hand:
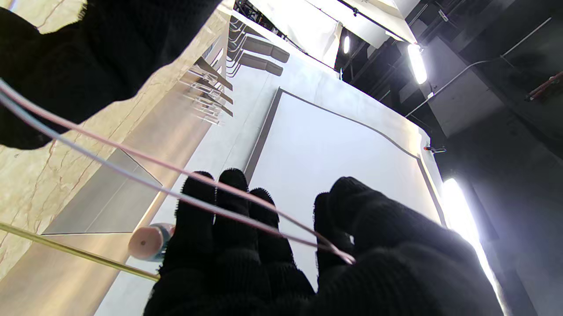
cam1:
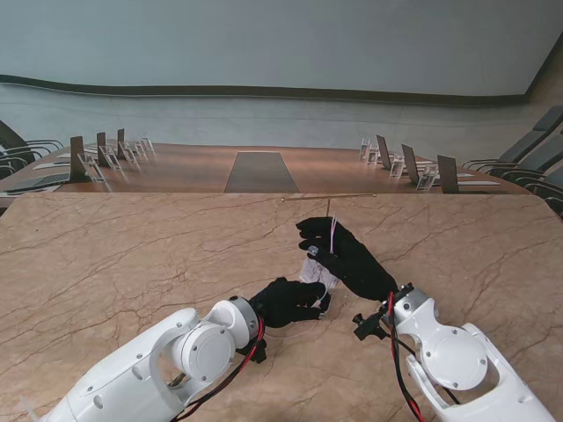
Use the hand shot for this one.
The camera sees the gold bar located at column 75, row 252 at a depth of 0.176 m.
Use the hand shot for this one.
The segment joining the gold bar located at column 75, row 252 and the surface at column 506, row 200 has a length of 2.893 m.
